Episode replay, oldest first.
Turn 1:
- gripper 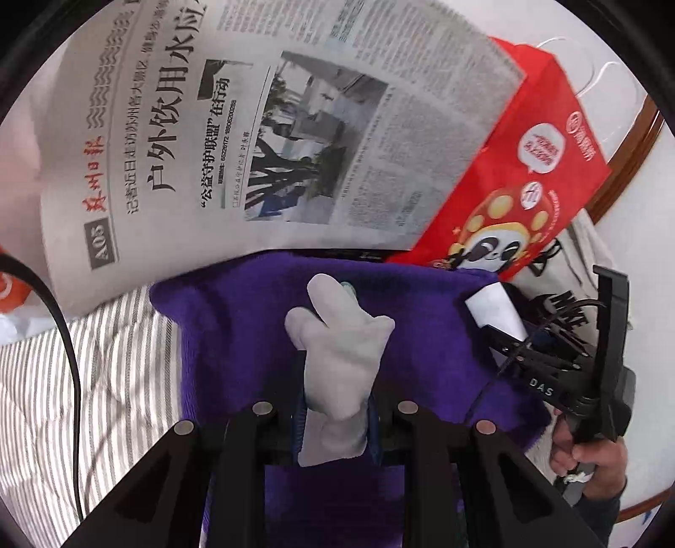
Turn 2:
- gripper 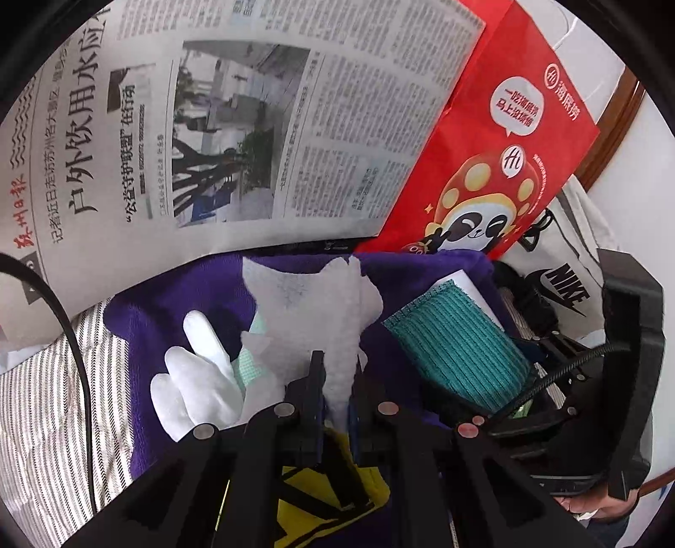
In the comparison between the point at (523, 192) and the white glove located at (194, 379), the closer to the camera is the white glove located at (194, 379).
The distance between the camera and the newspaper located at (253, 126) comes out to 11 cm.
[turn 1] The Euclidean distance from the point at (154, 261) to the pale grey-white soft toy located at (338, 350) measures 10 cm.
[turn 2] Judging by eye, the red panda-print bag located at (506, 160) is 17 cm from the camera.
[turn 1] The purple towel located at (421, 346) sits 23 cm from the camera.
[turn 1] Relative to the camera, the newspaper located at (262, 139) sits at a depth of 12 cm.
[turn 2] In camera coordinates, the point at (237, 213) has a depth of 14 cm.
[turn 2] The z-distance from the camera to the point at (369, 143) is 14 cm.
